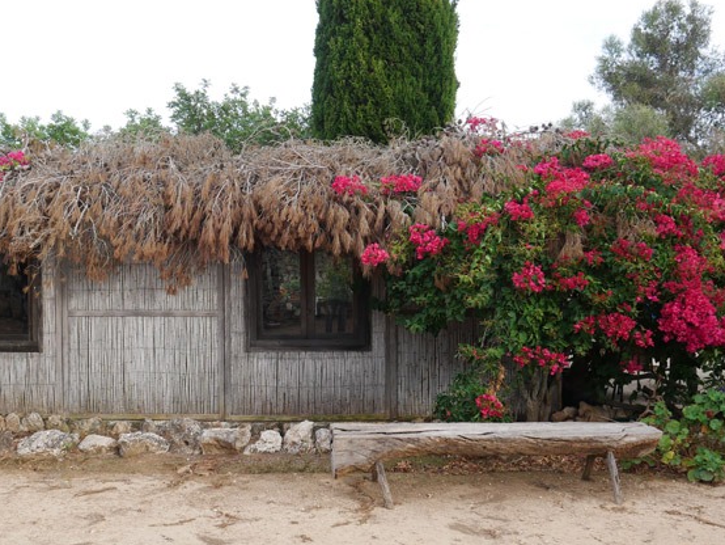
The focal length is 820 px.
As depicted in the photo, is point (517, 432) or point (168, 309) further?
point (168, 309)

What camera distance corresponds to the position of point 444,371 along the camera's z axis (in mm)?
8036

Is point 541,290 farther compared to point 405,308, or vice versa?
point 405,308

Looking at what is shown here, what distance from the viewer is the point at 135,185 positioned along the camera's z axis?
24.7 feet

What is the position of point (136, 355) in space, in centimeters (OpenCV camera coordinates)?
(-224, 82, 800)

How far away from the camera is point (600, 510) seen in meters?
5.66

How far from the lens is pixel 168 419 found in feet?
26.1

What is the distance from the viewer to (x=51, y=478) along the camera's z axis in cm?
643

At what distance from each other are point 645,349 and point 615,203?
4.94 ft

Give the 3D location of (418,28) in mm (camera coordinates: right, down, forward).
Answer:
(762, -3385, 11655)

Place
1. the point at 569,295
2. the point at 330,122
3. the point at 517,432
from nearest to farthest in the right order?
the point at 517,432
the point at 569,295
the point at 330,122

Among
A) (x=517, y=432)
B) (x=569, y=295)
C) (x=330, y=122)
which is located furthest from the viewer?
(x=330, y=122)

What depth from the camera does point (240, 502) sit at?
5835 mm

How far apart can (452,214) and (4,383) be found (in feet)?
15.5

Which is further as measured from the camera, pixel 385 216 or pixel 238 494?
pixel 385 216

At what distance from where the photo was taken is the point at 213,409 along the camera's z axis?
798 centimetres

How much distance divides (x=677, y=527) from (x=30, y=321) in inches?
242

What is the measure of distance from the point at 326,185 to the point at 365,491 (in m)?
2.79

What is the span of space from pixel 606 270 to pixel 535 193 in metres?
0.86

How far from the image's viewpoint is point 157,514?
5.50 metres

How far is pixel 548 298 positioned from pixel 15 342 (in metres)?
5.22

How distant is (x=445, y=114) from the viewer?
11748 mm

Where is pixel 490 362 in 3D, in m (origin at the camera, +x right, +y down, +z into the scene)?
(1.04, 0.74, 6.78)
